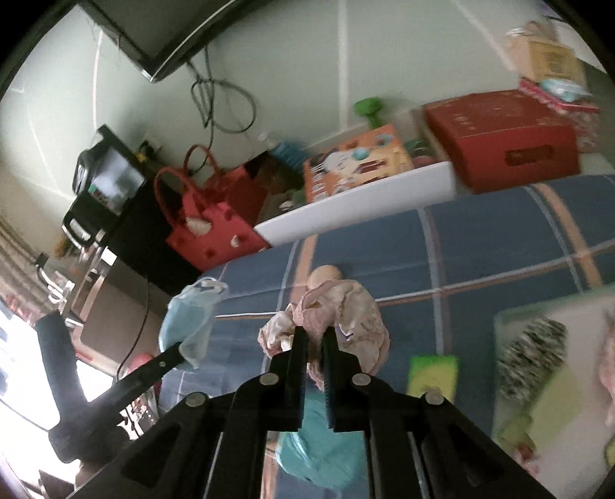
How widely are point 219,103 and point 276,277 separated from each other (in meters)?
0.55

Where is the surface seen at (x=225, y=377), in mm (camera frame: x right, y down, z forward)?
(-135, 204, 327)

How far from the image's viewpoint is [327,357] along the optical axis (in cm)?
8.9

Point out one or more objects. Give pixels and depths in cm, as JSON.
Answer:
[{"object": "pink frilly doll", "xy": [337, 308], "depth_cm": 11.9}]

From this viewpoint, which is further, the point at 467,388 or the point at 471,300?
the point at 471,300

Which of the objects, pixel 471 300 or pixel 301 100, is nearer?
pixel 471 300

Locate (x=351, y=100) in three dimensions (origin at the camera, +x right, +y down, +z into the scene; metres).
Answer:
(0.113, -0.404, 0.539)

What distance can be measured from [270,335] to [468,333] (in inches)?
8.12

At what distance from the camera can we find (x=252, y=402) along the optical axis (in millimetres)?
61

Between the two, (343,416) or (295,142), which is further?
(295,142)

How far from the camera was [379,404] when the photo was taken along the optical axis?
5.8cm

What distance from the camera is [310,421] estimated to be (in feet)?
0.50

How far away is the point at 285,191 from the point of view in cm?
64.9

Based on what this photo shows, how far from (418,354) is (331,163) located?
0.43 m

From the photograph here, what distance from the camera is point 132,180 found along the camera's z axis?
630mm

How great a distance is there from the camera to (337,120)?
23.27 inches

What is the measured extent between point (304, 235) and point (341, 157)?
195 millimetres

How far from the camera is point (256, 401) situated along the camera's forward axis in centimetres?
6.1
